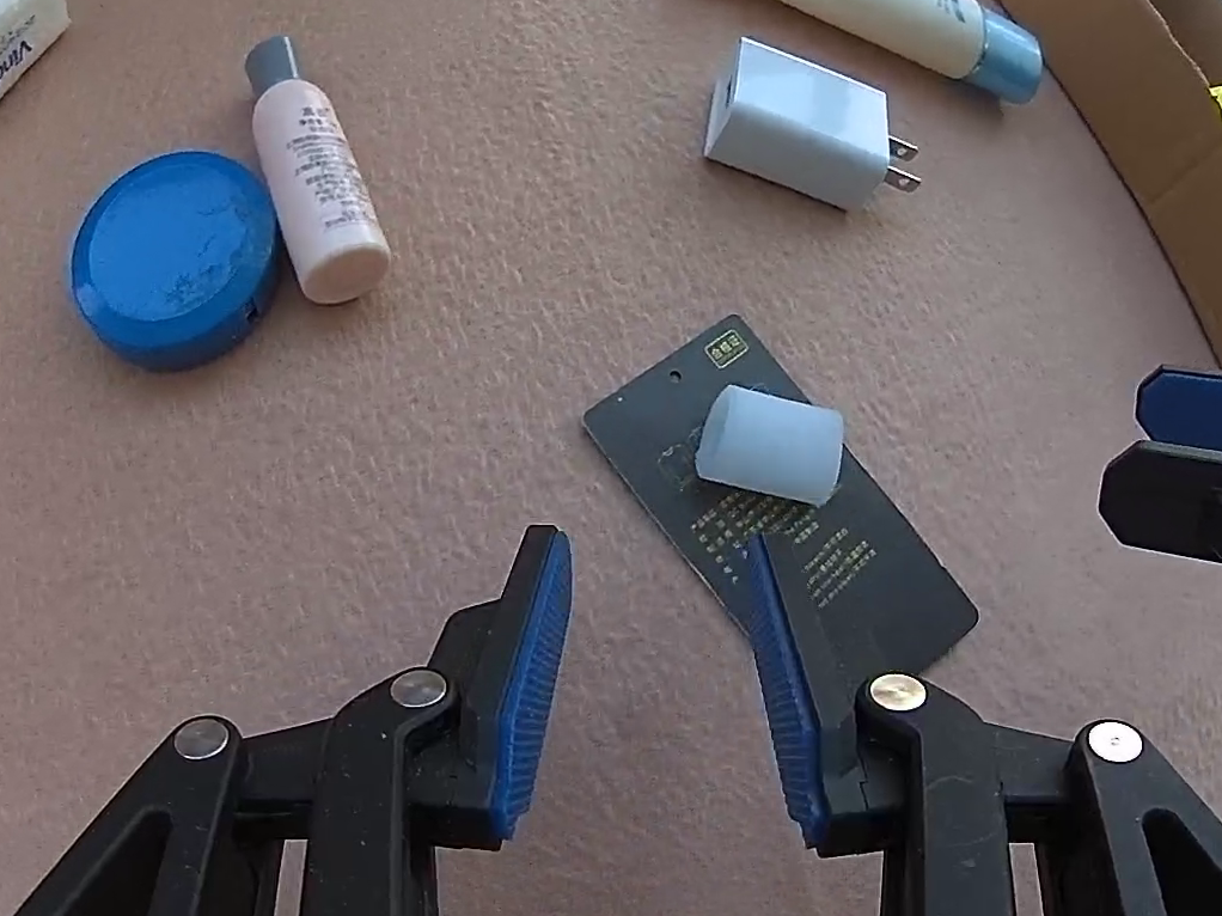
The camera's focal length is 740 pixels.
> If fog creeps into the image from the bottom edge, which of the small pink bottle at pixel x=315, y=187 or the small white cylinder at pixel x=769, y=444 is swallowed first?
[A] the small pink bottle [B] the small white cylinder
B
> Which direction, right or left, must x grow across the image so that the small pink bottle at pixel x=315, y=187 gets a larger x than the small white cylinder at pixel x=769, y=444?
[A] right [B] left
B
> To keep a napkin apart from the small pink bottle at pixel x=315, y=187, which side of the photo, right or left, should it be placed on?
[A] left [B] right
B
